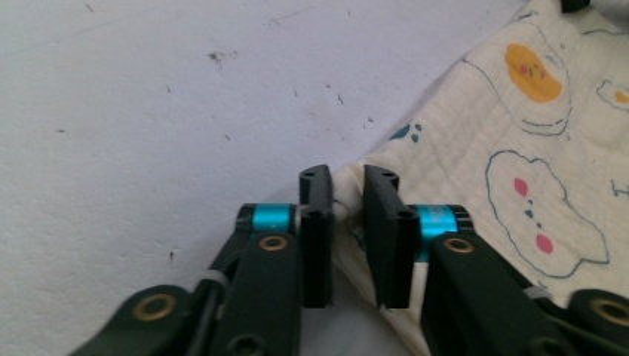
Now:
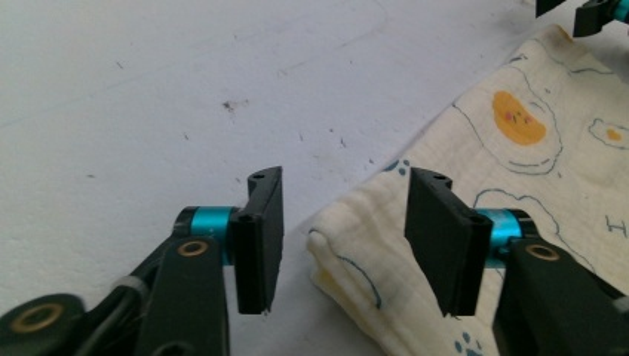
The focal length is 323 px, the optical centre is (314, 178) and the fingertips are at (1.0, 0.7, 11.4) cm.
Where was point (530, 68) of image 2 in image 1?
[543, 23]
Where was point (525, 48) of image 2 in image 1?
[535, 4]
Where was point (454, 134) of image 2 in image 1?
[469, 89]
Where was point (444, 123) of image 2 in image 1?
[455, 79]
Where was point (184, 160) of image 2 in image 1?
[168, 116]
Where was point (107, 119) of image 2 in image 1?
[78, 68]
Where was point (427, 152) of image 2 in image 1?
[439, 113]
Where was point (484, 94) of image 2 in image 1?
[496, 47]
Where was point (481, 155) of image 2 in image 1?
[498, 110]
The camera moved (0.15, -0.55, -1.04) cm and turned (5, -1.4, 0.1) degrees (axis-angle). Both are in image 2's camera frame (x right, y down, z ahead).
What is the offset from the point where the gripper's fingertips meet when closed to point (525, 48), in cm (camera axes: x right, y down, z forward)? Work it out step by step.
Match in image 1: (535, 4)
Lens distortion: small
With the camera's turn undone = (535, 4) rotated by (-5, 1.4, -0.1) degrees = (537, 36)
Shift in x = 537 - 525 = 12 px
Pixels from centre = 537 - 314 = 223 px
Depth = (focal length × move right - pixels from centre × move ahead) / shift = (323 × 0.15 - 223 × (-1.04)) / 12 = (48.45 - (-231.92)) / 12 = 280.37 / 12 = 23.4 cm
Right of the camera ≈ 15.5 cm
Down from the camera ≈ -9.5 cm
Offset = (right, down, depth) - fingertips = (15.5, -9.5, 23.4) - (1.0, 0.7, 11.4) = (14.5, -10.2, 12.0) cm
Would the fingertips close on that exact spot? no
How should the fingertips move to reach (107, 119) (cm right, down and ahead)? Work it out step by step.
Match in image 1: (78, 68)
Lens distortion: small
With the camera's turn undone = (78, 68) rotated by (-5, 1.4, -0.1) degrees = (95, 101)
Shift in y = 101 - 119 = -18 px
Pixels from centre = 101 - 178 = -77 px
Depth = (focal length × move down - pixels from centre × move ahead) / shift = (323 × (-0.55) - (-77) × (-1.04)) / (-18) = (-177.65 - 80.08) / (-18) = -257.73 / (-18) = 14.3 cm
Right of the camera = (x - centre x) × depth / focal length = (107 - 314) × 14.3 / 323 = -9.2 cm
Down from the camera = (y - centre y) × depth / focal length = (119 - 178) × 14.3 / 323 = -2.6 cm
Offset = (right, down, depth) - fingertips = (-9.2, -2.6, 14.3) - (1.0, 0.7, 11.4) = (-10.2, -3.3, 2.9) cm
Would the fingertips close on that exact spot? no
